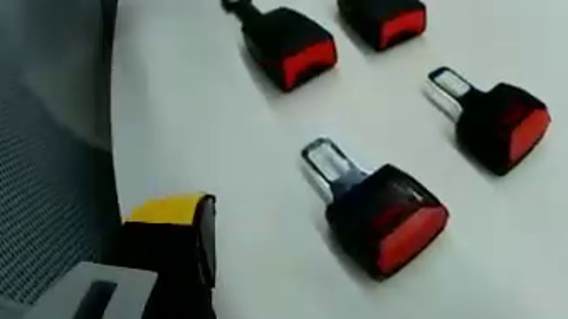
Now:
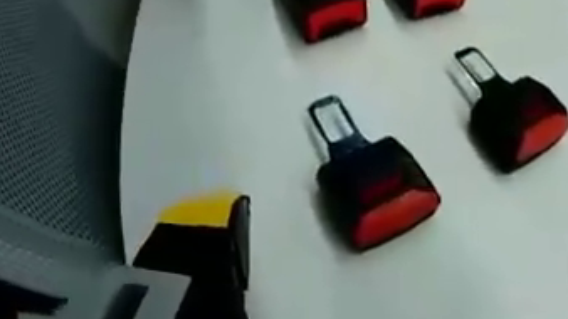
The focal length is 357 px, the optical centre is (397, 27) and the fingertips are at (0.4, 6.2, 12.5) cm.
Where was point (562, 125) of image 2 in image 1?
[543, 121]
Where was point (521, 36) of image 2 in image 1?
[485, 47]
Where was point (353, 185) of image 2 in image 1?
[363, 216]
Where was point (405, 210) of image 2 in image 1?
[418, 230]
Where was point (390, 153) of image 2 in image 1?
[391, 179]
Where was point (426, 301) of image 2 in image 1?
[456, 309]
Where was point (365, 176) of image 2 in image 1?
[372, 206]
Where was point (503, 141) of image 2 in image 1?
[492, 148]
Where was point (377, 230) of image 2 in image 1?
[396, 254]
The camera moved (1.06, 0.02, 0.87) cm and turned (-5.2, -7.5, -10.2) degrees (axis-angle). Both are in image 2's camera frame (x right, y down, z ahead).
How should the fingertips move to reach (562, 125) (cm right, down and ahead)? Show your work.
Match in image 1: (543, 121)
Lens distortion: too large to triangulate
Estimated depth ≈ 19.4 cm
Right of the camera ≈ 10.0 cm
Down from the camera ≈ 5.9 cm
From the fingertips = (right, down, depth) - fingertips = (10.0, 5.9, 19.4) - (0.4, 6.2, 12.5) = (9.6, -0.3, 6.9) cm
Between the fingers? no
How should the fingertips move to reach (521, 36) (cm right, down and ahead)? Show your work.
Match in image 1: (485, 47)
Lens distortion: too large to triangulate
Estimated depth ≈ 28.5 cm
Right of the camera ≈ 10.4 cm
Down from the camera ≈ 0.7 cm
From the fingertips = (right, down, depth) - fingertips = (10.4, 0.7, 28.5) - (0.4, 6.2, 12.5) = (10.0, -5.5, 16.0) cm
Between the fingers? no
